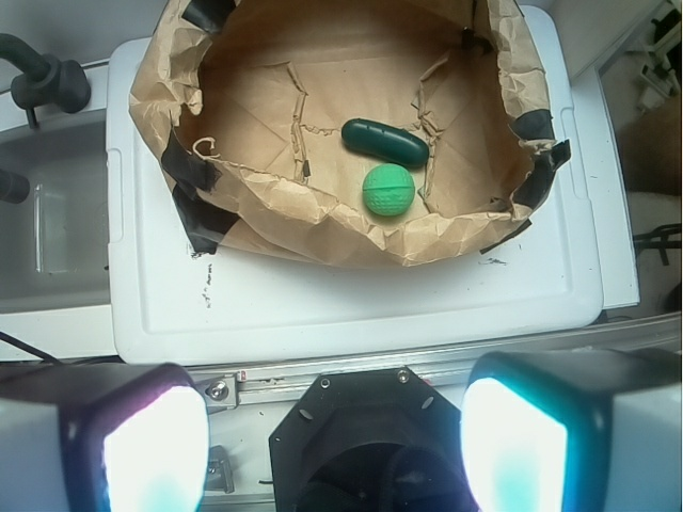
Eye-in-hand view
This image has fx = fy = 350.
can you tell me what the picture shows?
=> a gripper's view looking down at an open, crumpled brown paper bag with black tape on its edges, holding a green textured ball and a dark green pickle-shaped object, on a white plastic surface.
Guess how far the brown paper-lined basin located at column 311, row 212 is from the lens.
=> Around 7.4 inches
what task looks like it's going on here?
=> maybe picking items from a paper bag
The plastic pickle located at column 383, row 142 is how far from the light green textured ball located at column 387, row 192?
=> Around 1.9 inches
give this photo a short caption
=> two green objects in a paper bag
